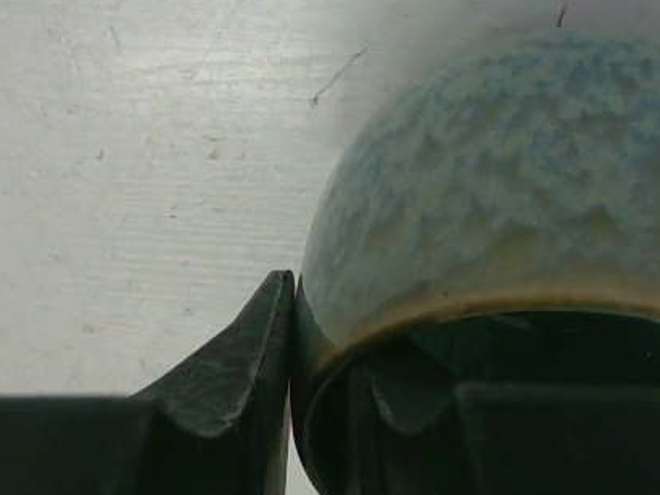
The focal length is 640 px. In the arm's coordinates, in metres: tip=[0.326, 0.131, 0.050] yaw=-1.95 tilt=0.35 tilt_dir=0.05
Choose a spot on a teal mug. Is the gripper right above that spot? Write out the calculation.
Teal mug: at (573, 174)
Spot straight below the gripper: (346, 191)
Gap right in the image ≈ 0.040 m
Gap up in the image ≈ 0.055 m
Image right, in the arm's axes = (cos(yaw), sin(yaw)) = (cos(-1.95), sin(-1.95)) = (-0.370, -0.929)
Image up, in the arm's axes = (-sin(yaw), cos(yaw)) = (0.929, -0.370)
Move = gap right × image right + gap up × image up = 0.040 × (-0.370, -0.929) + 0.055 × (0.929, -0.370) = (0.036, -0.058) m
Target = tip + move = (0.326, 0.131) + (0.036, -0.058) = (0.362, 0.073) m
Length of the move = √(0.036² + (-0.058)²) = 0.068 m
Lined up (within 0.02 m)? 0.068 ≥ 0.02, so no
